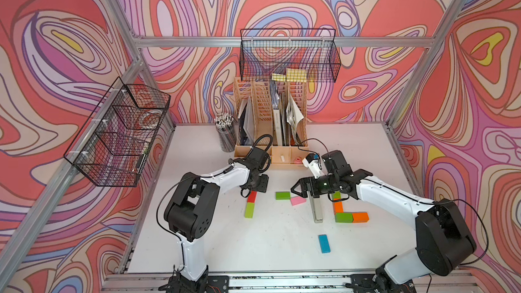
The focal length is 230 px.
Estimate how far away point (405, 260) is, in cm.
56.6
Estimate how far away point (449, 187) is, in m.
0.864
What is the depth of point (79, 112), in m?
0.669
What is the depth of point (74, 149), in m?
0.642
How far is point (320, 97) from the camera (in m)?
1.158
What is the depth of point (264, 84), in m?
1.092
